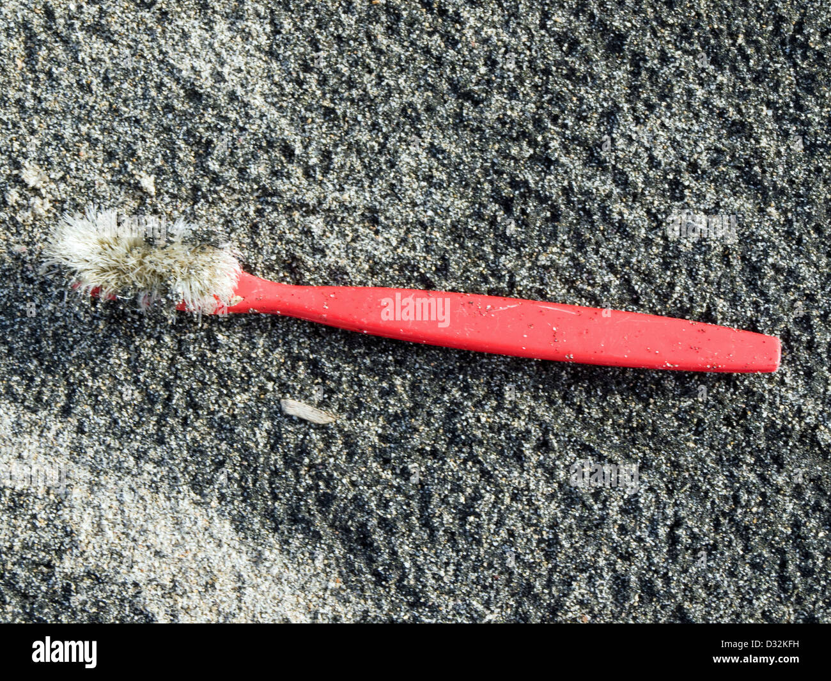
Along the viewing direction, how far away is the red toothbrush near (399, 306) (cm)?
24.8
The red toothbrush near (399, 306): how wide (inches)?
0.4
